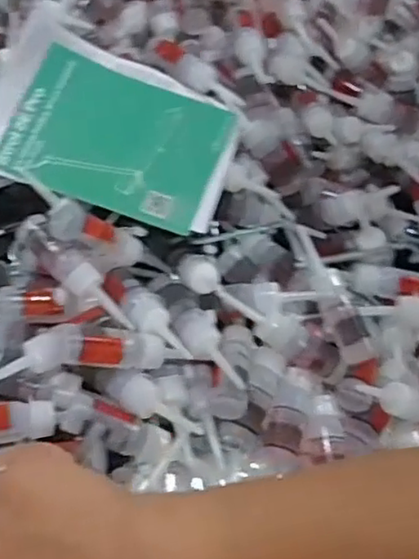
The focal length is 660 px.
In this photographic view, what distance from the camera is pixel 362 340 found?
0.49 meters

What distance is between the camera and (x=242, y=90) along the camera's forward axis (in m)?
0.58

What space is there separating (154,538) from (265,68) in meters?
0.42

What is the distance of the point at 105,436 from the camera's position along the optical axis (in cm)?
43.3

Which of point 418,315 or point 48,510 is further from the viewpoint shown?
point 418,315

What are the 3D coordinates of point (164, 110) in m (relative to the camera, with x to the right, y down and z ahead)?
(-0.038, -0.143, 0.544)

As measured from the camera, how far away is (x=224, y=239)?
1.784 ft

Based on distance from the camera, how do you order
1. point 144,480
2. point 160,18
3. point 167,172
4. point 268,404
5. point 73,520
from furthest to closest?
point 160,18, point 167,172, point 268,404, point 144,480, point 73,520

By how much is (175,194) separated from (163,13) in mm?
199

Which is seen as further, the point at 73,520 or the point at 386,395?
the point at 386,395

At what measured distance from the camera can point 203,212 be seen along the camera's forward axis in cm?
51.2

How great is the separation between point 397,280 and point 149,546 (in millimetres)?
312

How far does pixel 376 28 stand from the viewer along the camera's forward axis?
0.66 meters

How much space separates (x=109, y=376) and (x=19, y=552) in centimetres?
13.5

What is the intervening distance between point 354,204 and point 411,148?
14.8 centimetres

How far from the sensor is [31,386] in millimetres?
450

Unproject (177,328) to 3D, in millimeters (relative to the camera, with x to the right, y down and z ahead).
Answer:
(-23, 34, 475)

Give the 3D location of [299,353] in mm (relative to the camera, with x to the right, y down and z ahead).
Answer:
(66, 54, 494)

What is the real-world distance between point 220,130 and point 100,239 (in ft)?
0.46

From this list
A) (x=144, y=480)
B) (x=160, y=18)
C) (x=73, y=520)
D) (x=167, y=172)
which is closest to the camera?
(x=73, y=520)

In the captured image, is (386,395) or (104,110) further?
(104,110)

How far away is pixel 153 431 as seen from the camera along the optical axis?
17.71 inches

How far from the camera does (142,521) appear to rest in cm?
31.2
